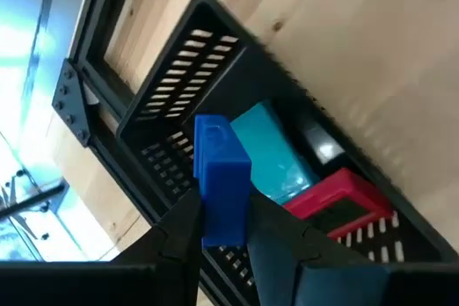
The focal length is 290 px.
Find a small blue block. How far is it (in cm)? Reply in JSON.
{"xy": [222, 160], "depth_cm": 9.3}
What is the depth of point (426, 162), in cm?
14.5
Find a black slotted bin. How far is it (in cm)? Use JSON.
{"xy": [215, 73], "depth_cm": 19.7}
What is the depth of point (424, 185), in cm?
14.8
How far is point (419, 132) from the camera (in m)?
0.143
